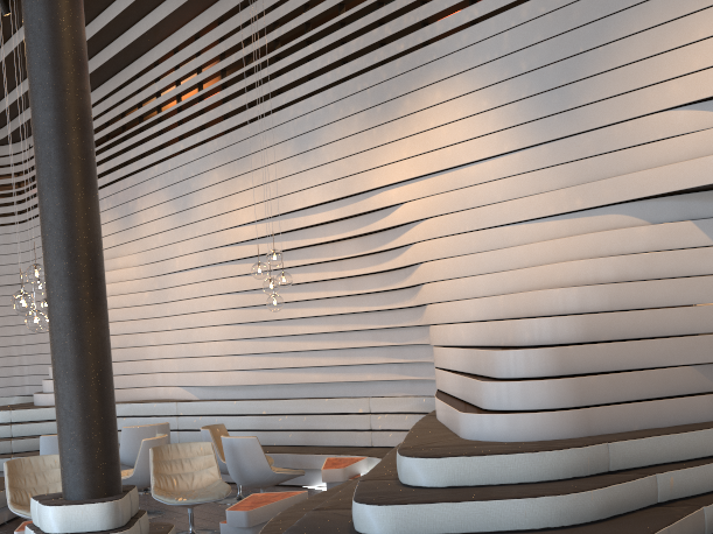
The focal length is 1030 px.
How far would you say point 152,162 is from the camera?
43.5 ft

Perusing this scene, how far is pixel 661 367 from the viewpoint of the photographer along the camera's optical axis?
6539mm

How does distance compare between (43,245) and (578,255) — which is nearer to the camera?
(43,245)

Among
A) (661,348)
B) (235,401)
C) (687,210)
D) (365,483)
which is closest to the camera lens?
(365,483)

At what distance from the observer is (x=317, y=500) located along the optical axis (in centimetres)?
757

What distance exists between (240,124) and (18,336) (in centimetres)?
833

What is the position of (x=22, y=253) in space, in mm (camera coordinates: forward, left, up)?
(17656, 5827, 252)

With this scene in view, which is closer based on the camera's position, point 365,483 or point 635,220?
point 365,483

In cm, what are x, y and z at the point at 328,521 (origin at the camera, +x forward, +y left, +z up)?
(573, 15, -144)

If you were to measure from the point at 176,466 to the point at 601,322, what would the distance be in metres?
3.96

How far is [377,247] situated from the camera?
32.0 feet

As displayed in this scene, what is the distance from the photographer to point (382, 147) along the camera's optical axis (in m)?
9.32

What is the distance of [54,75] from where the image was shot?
6242 millimetres

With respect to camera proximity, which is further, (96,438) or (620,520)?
(96,438)

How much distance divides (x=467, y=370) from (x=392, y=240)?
240 centimetres

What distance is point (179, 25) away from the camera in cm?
1247

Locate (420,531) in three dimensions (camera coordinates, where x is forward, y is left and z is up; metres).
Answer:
(5.15, -0.33, -1.33)

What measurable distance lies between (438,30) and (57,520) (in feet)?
16.5

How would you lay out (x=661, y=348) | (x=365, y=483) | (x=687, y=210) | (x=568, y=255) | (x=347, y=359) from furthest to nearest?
1. (x=347, y=359)
2. (x=568, y=255)
3. (x=687, y=210)
4. (x=661, y=348)
5. (x=365, y=483)

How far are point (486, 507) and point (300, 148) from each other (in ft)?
19.3

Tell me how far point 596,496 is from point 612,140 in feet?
9.43

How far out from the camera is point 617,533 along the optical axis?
501 cm

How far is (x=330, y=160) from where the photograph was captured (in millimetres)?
9977
